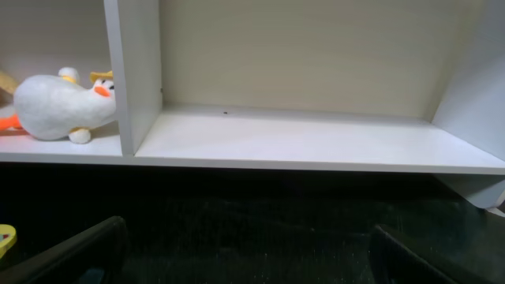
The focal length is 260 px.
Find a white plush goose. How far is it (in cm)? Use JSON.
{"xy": [59, 106], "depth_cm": 28.6}
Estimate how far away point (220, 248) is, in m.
0.309
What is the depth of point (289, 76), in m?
0.478
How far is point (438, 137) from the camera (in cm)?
45.4
